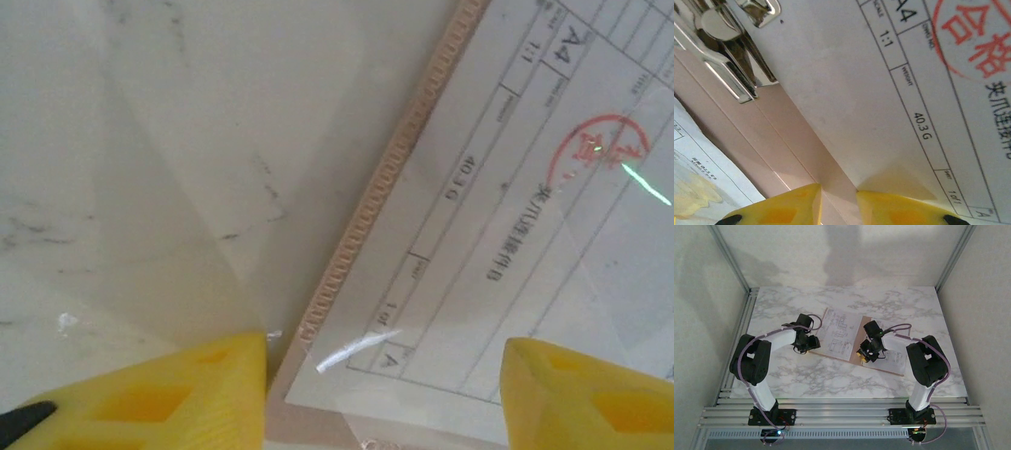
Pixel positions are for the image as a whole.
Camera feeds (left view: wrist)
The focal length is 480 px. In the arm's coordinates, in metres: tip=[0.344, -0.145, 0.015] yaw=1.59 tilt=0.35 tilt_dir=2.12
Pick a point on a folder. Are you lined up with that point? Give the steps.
Folder: at (301, 421)
Where the gripper would land: (384, 348)
Error right in the image ≈ -0.018 m
Error up in the image ≈ -0.016 m
Image right, in the arm's axes = (cos(yaw), sin(yaw)) = (cos(1.59), sin(1.59)) = (-0.019, 1.000)
Image up, in the arm's axes = (-sin(yaw), cos(yaw)) = (-1.000, -0.019)
Move = error right * image right + error up * image up = -0.018 * (-0.019, 1.000) + (-0.016) * (-1.000, -0.019) = (0.016, -0.018) m
Target = tip + move = (0.344, -0.145) + (0.016, -0.018) = (0.360, -0.163) m
Distance to move = sqrt(0.016^2 + (-0.018)^2) = 0.024 m
Lined up (within 0.02 m)? 0.024 >= 0.02, so no
